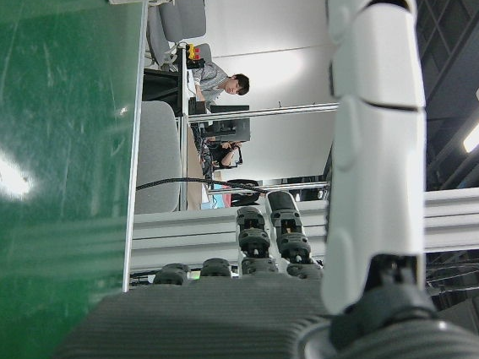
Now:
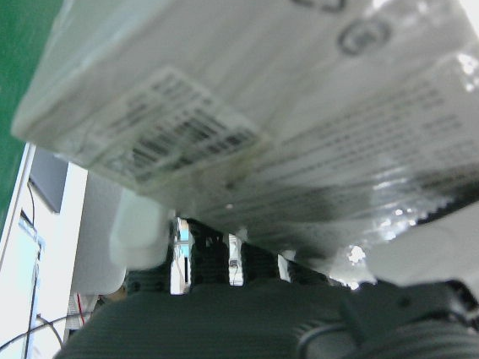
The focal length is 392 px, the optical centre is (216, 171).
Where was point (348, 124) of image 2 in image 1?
out of view
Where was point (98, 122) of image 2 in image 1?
out of view
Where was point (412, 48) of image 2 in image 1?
out of view
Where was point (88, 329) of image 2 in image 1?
on the gripper
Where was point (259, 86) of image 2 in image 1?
out of view
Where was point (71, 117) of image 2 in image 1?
out of view
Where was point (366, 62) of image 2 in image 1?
out of view
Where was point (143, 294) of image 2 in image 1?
on the gripper
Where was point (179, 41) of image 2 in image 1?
out of view
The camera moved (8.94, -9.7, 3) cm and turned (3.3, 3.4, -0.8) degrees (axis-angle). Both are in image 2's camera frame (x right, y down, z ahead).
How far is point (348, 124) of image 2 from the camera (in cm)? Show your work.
In image 1: out of view, so can't triangulate
Depth: about 7.2 cm
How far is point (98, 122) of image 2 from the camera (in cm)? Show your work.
In image 1: out of view, so can't triangulate
Depth: about 7.8 cm
